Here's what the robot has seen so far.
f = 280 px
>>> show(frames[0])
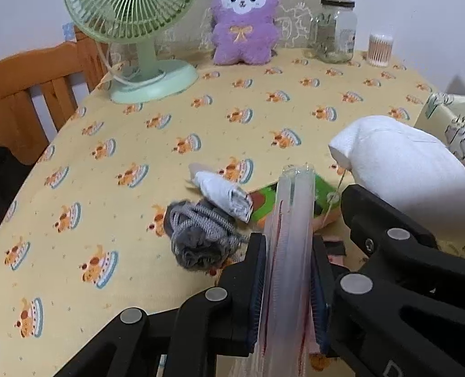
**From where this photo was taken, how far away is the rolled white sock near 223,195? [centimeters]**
approximately 19.6 cm

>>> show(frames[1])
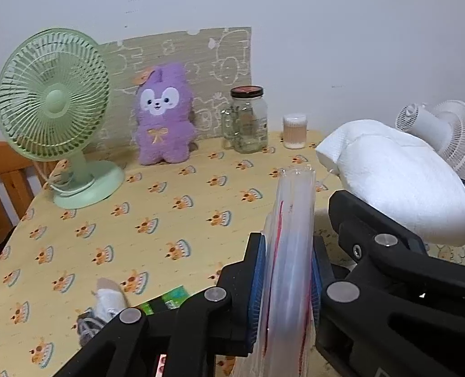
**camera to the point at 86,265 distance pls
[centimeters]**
approximately 35.4 cm

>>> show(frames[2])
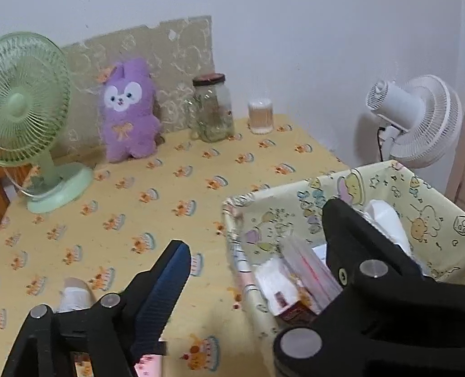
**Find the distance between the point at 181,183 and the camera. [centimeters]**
approximately 47.5 cm

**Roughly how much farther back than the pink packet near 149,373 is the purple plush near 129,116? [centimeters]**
approximately 34.6 cm

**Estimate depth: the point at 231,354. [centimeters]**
approximately 22.0 cm

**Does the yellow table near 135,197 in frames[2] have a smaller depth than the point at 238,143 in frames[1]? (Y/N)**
Y

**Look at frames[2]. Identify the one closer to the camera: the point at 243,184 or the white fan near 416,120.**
the point at 243,184

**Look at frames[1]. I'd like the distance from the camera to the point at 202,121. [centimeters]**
approximately 68.9 cm

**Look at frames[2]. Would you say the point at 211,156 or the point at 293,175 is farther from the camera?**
the point at 211,156

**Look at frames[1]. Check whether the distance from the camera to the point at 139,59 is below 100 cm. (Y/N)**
Y

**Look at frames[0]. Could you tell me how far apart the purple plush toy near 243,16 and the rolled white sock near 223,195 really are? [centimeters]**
approximately 42.6 cm

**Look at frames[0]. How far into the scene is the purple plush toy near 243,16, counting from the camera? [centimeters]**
approximately 46.2 cm

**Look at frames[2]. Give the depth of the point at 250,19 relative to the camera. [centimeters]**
approximately 58.9 cm

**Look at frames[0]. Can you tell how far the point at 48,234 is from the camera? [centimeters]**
approximately 24.2 cm

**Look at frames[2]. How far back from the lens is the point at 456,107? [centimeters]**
approximately 52.4 cm

